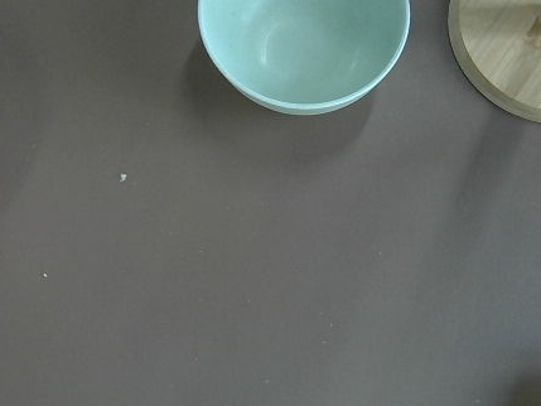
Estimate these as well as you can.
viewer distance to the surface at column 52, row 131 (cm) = 42.0
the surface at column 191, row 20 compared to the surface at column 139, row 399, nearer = surface at column 139, row 399
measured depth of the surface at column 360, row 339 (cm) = 37.8
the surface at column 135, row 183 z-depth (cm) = 40.9
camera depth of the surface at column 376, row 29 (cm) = 38.9
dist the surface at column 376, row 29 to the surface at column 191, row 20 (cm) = 13.8
